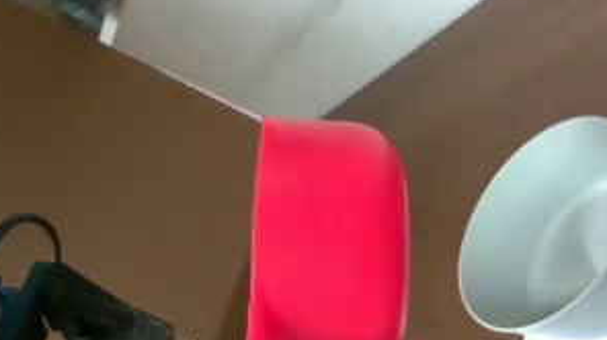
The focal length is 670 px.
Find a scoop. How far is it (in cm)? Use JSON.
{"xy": [331, 220], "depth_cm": 11.3}
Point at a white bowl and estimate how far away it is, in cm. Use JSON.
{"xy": [573, 248], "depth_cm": 37.1}
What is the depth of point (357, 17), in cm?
82.6
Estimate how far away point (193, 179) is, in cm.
112.6
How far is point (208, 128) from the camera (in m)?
1.15
